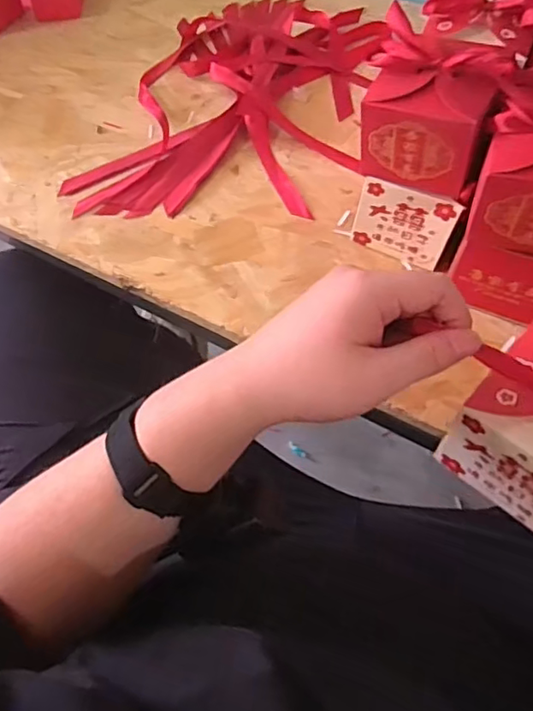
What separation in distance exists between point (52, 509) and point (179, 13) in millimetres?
697

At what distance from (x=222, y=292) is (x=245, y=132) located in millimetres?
214

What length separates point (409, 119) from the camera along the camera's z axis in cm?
41.1

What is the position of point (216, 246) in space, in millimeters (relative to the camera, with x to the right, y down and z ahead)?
(-53, -110, 548)

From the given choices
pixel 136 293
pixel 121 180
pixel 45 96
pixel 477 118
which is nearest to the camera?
pixel 477 118

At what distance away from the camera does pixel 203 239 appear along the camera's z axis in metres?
0.550

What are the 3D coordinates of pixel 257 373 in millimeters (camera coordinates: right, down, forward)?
(-7, 7, 305)

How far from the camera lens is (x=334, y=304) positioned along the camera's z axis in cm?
30.4

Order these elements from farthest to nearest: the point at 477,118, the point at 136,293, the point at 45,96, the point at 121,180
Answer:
the point at 45,96
the point at 121,180
the point at 136,293
the point at 477,118

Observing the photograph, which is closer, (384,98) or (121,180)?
(384,98)

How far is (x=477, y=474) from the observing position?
1.348 ft

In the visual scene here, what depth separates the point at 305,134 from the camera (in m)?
0.624

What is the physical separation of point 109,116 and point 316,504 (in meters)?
0.484

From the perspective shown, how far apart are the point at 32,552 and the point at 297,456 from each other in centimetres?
90.2

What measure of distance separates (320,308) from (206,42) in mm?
572

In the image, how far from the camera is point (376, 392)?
305mm

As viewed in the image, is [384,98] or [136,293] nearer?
[384,98]

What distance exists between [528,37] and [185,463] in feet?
1.317

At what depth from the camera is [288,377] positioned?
0.993 feet

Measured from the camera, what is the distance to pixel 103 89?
25.86 inches

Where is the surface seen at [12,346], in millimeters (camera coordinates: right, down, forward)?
(-273, -12, 575)

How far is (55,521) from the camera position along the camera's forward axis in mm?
327

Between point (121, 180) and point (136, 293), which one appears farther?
point (121, 180)
